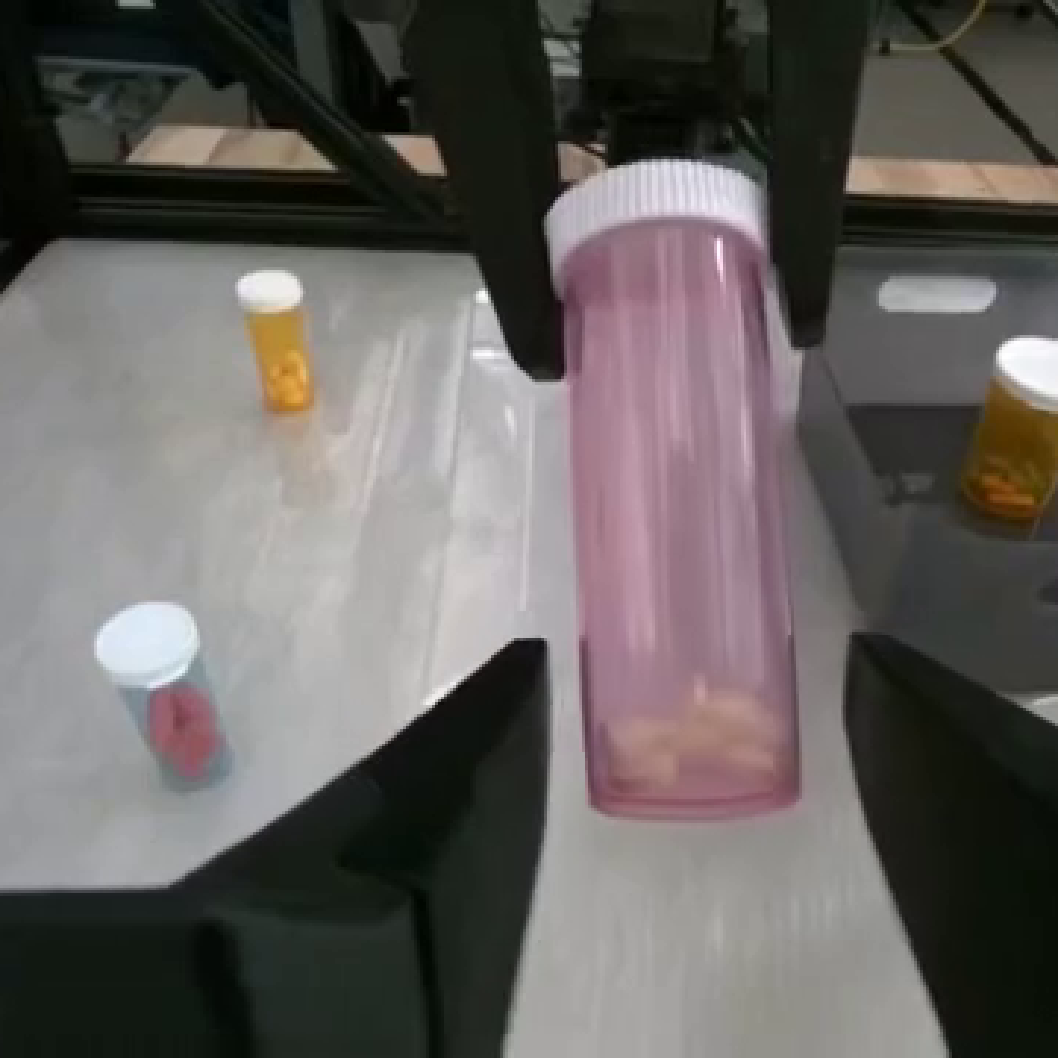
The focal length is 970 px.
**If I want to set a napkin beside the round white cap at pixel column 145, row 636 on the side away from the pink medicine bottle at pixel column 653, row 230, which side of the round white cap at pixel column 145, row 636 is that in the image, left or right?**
left

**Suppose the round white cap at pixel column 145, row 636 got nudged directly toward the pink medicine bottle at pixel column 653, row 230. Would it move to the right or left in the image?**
right

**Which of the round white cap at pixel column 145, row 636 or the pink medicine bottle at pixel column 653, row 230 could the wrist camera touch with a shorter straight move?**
the pink medicine bottle

